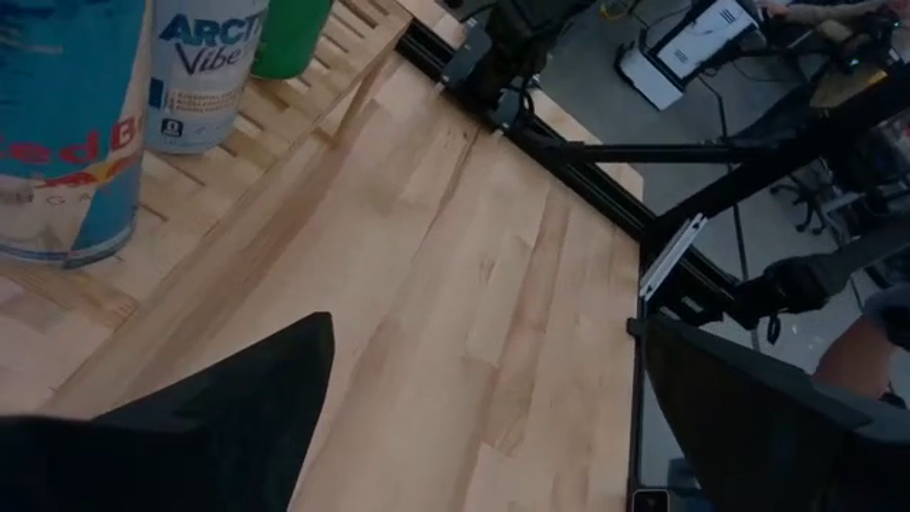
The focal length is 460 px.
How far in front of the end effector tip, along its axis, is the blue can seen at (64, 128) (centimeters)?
Approximately 3.4 centimeters.

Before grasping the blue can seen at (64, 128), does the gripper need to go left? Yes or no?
Yes.

